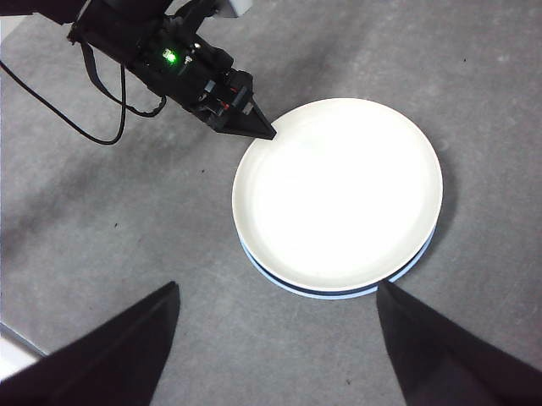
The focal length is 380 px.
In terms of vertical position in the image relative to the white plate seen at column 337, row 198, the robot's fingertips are further down.
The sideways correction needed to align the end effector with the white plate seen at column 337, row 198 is 6 centimeters to the right.
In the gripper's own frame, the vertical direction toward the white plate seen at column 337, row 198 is down.
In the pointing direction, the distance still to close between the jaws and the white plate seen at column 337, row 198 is 27 centimeters.
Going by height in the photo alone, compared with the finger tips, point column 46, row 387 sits lower.
